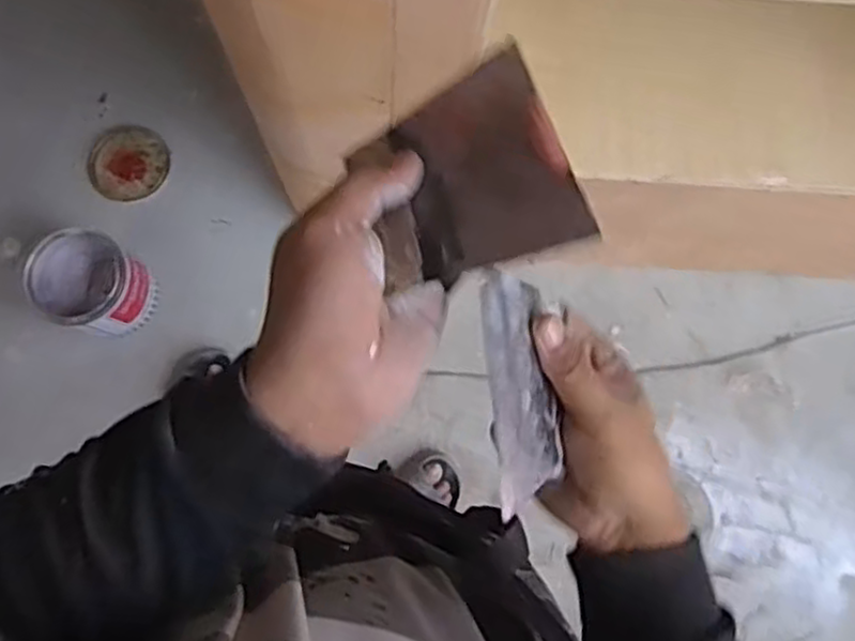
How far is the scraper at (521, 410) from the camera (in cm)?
35.8
